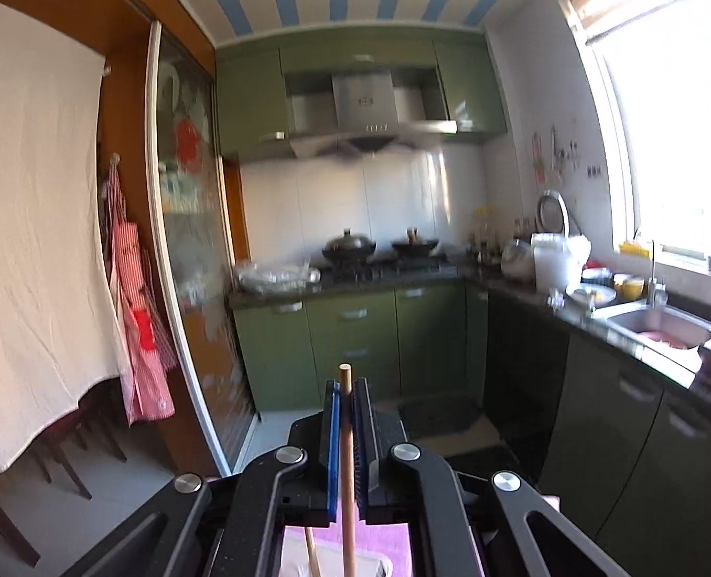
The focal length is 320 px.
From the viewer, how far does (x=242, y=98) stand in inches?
62.27

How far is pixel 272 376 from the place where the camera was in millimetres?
1763

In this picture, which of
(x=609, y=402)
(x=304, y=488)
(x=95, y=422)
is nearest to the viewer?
(x=304, y=488)

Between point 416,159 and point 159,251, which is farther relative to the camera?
point 416,159

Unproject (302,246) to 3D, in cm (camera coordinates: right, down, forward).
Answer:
(-35.3, -28.6, 213.1)

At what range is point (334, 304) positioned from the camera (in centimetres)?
168.9

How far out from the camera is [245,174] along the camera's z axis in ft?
6.688

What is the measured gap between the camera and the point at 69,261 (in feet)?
2.700

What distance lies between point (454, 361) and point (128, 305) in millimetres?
1686

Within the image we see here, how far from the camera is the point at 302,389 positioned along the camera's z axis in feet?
5.872

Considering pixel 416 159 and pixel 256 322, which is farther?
pixel 416 159

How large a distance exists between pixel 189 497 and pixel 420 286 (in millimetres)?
1685

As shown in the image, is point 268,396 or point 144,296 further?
point 268,396

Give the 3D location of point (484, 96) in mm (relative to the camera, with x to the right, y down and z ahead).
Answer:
(814, -1219, 1654)

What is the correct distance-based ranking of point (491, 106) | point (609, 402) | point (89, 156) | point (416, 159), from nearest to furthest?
1. point (609, 402)
2. point (89, 156)
3. point (491, 106)
4. point (416, 159)

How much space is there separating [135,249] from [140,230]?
0.254ft

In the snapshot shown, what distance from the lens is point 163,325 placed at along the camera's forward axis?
1.075m

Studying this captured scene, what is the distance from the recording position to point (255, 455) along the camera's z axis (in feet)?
4.952

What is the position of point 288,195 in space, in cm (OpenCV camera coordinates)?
(-44.5, -63.2, 208.0)

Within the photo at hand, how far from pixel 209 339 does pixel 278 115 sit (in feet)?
4.197

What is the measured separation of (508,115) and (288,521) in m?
2.193

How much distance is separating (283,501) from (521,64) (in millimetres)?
2217

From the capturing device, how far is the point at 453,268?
5.972 feet
